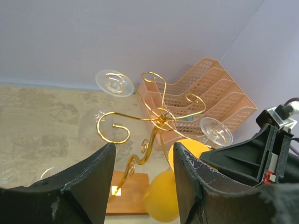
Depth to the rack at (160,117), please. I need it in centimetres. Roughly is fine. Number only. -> 36
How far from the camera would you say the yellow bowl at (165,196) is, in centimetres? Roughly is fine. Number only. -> 29
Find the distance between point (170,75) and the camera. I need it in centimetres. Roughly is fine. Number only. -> 97
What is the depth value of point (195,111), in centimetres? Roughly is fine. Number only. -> 89
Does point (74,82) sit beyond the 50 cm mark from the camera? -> yes
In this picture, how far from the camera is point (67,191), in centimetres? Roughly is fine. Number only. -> 6
